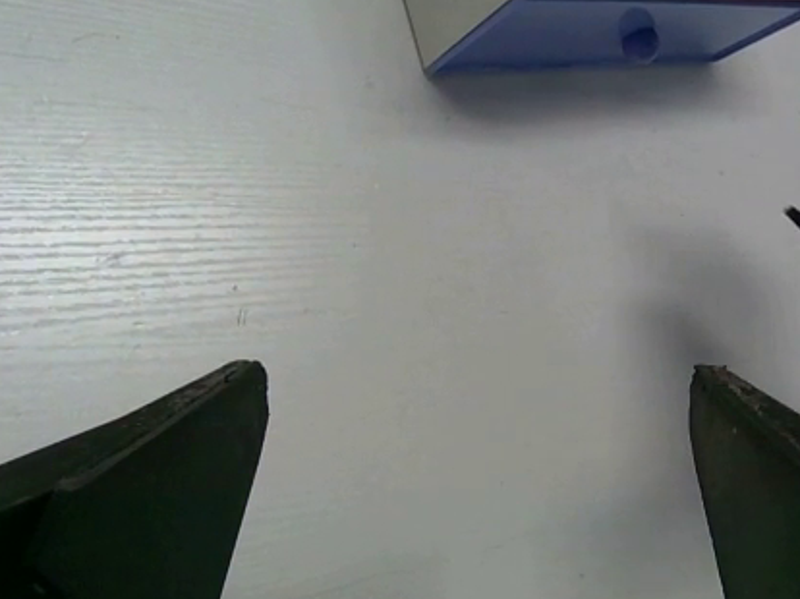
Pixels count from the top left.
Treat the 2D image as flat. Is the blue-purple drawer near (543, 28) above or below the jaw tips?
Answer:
The blue-purple drawer near (543, 28) appears above the jaw tips in the 2D image.
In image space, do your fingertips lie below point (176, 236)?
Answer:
Yes.
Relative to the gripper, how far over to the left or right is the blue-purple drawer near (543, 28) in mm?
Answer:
Estimate: 23 millimetres to the right.
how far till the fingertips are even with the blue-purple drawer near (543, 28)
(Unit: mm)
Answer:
Approx. 229 millimetres.
